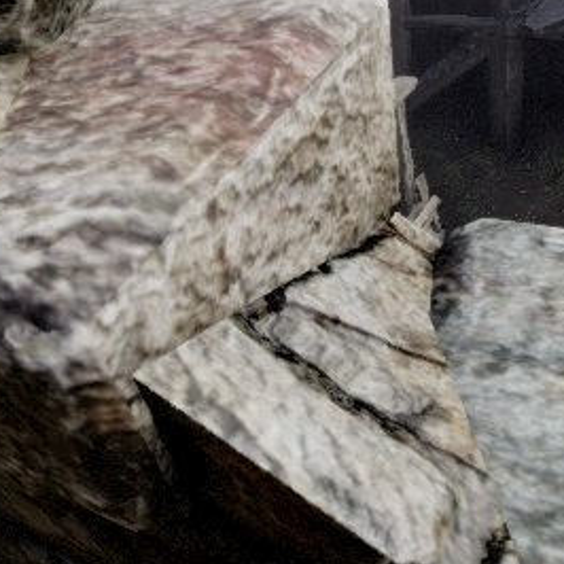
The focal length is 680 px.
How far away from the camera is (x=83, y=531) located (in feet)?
4.25

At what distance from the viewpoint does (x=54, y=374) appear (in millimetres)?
744

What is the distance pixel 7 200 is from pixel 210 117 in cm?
27

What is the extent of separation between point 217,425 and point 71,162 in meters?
0.39

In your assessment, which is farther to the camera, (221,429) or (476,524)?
(476,524)

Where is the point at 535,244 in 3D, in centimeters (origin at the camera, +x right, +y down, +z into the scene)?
(47, -6, 124)

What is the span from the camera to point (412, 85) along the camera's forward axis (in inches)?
442

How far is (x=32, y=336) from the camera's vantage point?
0.71 metres

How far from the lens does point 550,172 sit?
46.3ft

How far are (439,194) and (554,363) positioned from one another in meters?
13.9

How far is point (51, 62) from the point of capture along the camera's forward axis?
3.83ft

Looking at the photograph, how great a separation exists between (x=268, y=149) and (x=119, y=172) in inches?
8.2

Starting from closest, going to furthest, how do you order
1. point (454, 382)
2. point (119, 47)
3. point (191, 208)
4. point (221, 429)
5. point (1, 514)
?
point (221, 429) < point (191, 208) < point (454, 382) < point (119, 47) < point (1, 514)

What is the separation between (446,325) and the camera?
1139mm

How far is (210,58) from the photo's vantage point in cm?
104

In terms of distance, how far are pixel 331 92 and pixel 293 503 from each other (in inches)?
24.5

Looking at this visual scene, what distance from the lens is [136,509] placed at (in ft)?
2.96

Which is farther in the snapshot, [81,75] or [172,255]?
[81,75]

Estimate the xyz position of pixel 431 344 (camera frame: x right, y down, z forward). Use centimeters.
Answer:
(25, 11, 110)

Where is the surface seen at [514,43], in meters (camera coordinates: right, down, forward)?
(4.71, -4.75, 13.92)

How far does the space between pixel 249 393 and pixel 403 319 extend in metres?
0.38

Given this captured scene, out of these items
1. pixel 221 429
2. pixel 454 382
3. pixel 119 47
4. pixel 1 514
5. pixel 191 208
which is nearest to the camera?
pixel 221 429
